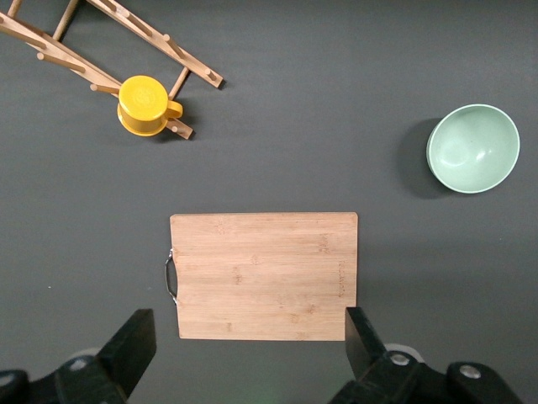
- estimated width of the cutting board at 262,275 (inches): 13
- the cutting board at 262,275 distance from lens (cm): 59
